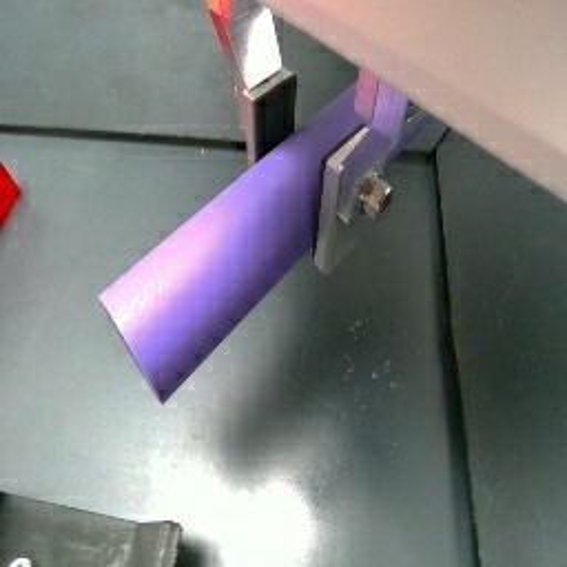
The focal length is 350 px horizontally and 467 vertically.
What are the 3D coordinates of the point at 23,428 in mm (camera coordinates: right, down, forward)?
(-141, 59, 190)

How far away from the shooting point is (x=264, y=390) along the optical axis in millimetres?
190

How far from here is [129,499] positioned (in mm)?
170

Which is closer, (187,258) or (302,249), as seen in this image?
(187,258)

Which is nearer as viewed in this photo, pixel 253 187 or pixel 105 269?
pixel 253 187

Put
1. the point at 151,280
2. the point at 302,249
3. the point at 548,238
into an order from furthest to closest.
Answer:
the point at 548,238 > the point at 302,249 > the point at 151,280

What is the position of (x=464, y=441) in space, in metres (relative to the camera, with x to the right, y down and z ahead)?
(0.092, 0.058, 0.170)

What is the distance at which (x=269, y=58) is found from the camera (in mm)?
139

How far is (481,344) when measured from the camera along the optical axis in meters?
0.17

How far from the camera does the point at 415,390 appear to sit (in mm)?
183

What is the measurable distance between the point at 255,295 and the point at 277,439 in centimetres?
7.4

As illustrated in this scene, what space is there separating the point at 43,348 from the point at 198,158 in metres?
0.15

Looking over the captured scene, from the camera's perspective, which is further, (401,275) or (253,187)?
(401,275)

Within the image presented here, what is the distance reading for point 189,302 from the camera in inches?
4.45

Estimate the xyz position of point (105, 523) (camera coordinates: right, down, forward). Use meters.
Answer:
(-0.080, 0.083, 0.160)

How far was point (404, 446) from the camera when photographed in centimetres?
17.1

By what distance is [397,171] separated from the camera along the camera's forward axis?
0.25 meters

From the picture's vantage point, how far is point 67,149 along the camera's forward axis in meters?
0.30

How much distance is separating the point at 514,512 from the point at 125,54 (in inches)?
12.99

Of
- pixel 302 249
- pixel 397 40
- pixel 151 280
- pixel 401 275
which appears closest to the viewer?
pixel 397 40

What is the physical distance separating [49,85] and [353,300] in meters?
0.29

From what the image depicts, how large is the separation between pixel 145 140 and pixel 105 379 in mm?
164

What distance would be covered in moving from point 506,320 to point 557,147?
135 millimetres
